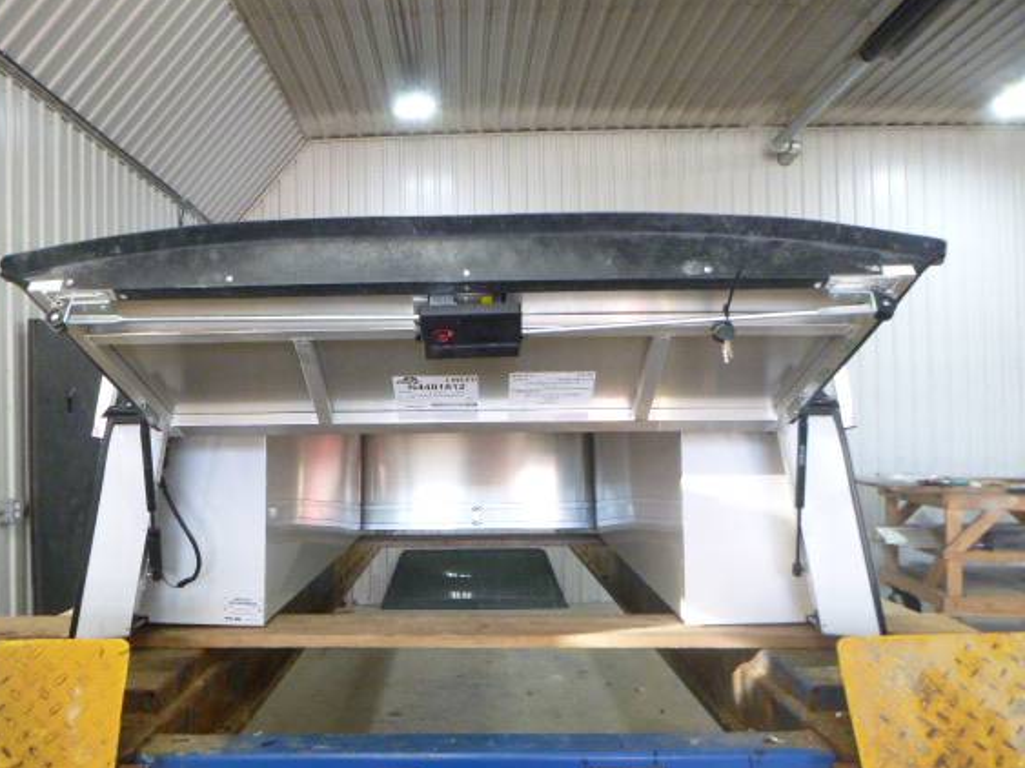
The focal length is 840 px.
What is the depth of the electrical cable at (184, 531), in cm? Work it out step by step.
Edges: (164, 475), (180, 589)
Actual span ≈ 24.4 cm
Apparent span = √((180 - 164)² + (589 - 475)²) = 115 px
Depth = focal length · actual span / apparent span = 840 · 24.4 / 115 = 178.2 cm
